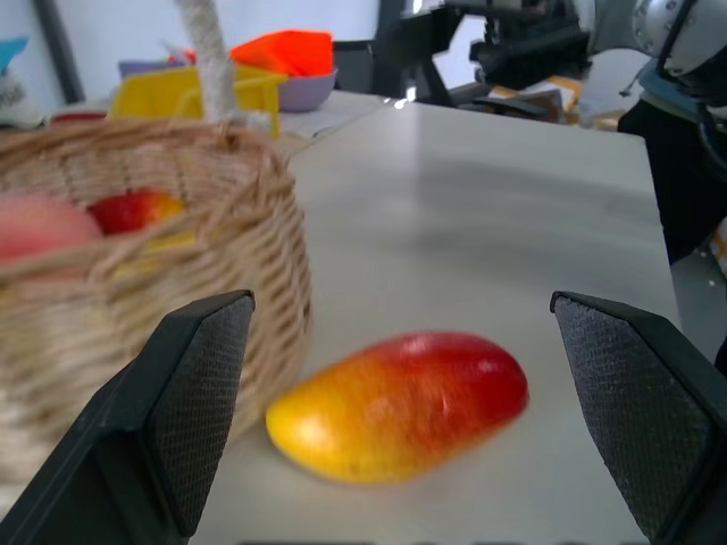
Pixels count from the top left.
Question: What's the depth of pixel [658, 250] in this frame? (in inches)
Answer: 14.4 inches

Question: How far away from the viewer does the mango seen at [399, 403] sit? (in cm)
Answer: 17.2 centimetres

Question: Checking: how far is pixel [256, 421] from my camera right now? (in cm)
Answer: 21.1 centimetres

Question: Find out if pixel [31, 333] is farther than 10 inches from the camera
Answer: no

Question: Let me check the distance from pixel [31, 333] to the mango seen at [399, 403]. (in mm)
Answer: 124 millimetres

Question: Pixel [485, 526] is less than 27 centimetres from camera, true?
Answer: yes

